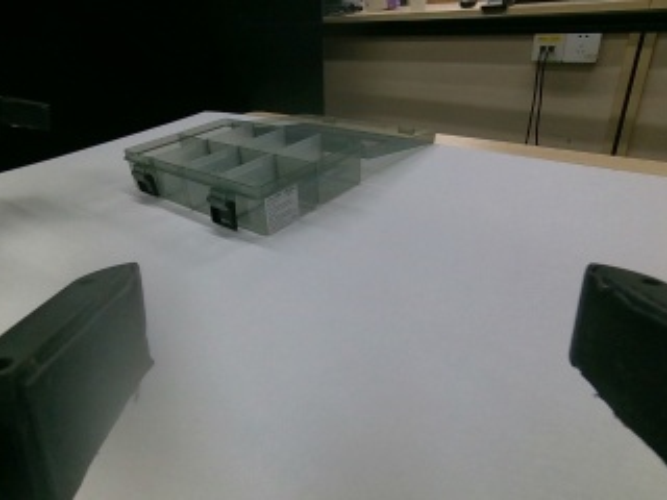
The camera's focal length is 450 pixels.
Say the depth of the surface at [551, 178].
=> Around 15.7 inches.
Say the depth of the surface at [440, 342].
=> Around 9.1 inches.
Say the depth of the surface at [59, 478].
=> Around 2.4 inches.
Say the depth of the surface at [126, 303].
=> Around 3.0 inches.
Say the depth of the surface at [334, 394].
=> Around 8.2 inches.
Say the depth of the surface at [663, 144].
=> Around 50.8 inches.
